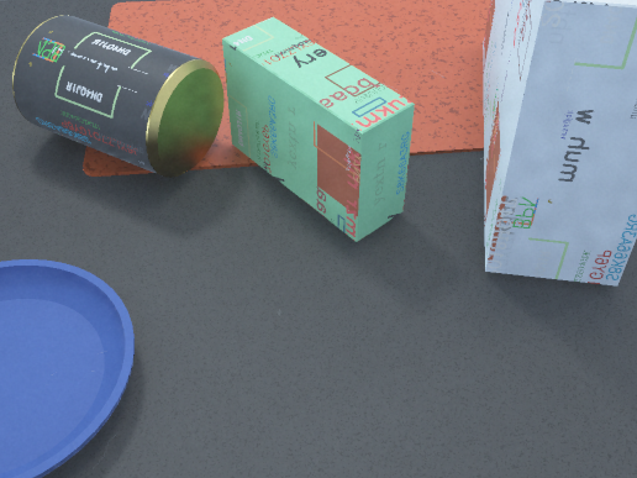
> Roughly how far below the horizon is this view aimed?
46°
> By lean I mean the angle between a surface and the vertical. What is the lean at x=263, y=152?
0°
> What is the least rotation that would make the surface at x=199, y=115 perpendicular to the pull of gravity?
90°
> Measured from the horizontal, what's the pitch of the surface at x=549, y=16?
90°
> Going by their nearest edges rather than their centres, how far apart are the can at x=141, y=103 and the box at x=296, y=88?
0.5 centimeters
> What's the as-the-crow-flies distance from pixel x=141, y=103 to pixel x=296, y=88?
9.0 centimeters
